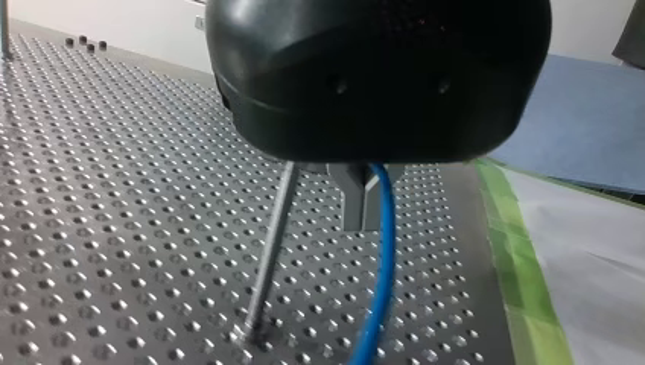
From where the picture was taken, the spot at (34,298) is about 232 millimeters away.
Comparing the spot at (428,172) and the spot at (251,218), the more distant object is the spot at (428,172).
Of the spot at (90,339) and the spot at (545,279), the one farther from the camera is the spot at (545,279).
Measured point to point, the spot at (90,339) and the spot at (34,298) are 41 millimeters apart.
